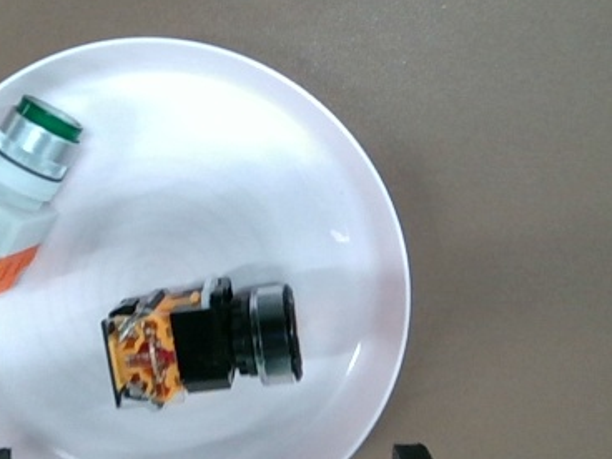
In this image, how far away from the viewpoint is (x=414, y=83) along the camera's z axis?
0.784 ft

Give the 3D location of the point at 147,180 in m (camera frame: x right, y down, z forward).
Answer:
(-0.059, -0.018, 0.234)

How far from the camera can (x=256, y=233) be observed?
0.787 feet

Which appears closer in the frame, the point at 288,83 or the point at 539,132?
the point at 288,83

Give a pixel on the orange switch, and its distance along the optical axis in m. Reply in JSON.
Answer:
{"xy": [202, 345], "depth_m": 0.218}

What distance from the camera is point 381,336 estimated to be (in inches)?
9.49

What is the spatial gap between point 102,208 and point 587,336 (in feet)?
0.627

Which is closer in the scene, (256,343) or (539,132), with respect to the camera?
(256,343)

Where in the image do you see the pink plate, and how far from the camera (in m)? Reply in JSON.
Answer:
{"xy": [258, 155], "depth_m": 0.234}

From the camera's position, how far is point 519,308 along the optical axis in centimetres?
25.4

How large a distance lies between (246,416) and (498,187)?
130mm

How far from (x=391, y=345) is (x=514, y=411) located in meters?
0.061

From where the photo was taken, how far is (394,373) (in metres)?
0.235

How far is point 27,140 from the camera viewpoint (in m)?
0.204

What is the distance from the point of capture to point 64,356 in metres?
0.243

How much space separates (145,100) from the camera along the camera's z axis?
22.6 cm

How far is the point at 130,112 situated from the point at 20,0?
59 mm

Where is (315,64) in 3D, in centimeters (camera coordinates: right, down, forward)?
(0.3, -6.0, 23.6)

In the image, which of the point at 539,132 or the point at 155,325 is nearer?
the point at 155,325
